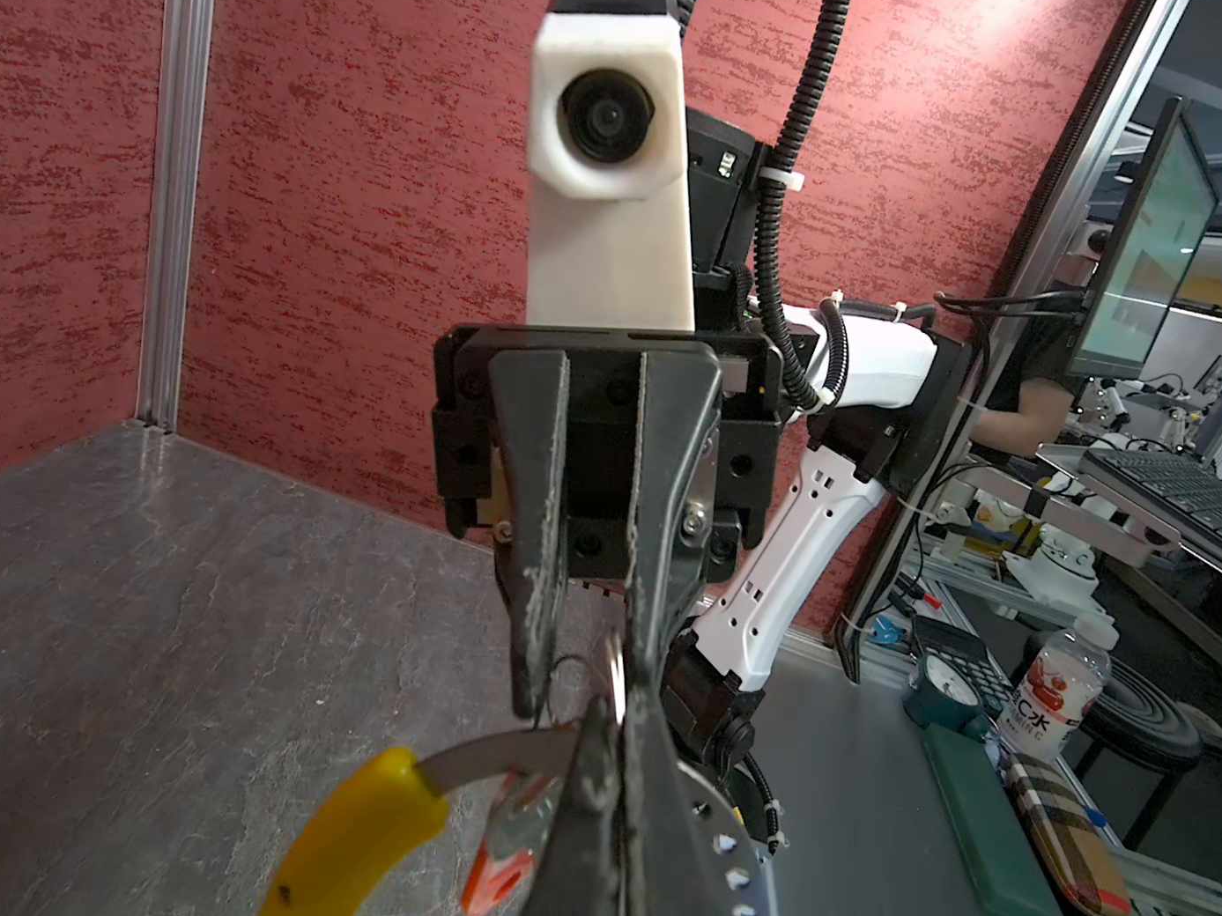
<question>Which lies at the greater depth: the bottle or the keyboard seen at (1177, 486)?</question>
<answer>the bottle</answer>
<question>depth from camera for the monitor
In mm, please.</question>
<answer>around 570 millimetres</answer>
<question>Determine the length of the bottle. In mm, please.</question>
<answer>around 180 millimetres</answer>
